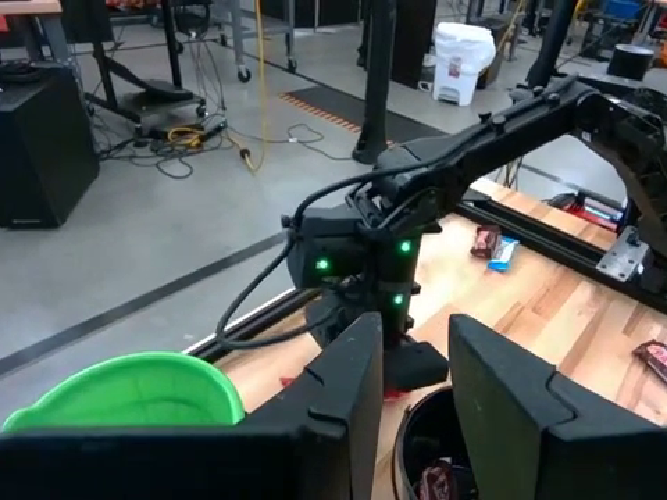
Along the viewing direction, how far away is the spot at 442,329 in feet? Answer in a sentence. The z-distance from the camera to the spot at 442,329 is 2.0 feet.
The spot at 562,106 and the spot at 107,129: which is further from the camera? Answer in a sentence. When the spot at 562,106 and the spot at 107,129 are compared by camera distance, the farther is the spot at 107,129.
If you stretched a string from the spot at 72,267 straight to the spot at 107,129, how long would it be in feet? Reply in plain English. Straight-line distance, the spot at 72,267 to the spot at 107,129: 4.7 feet.
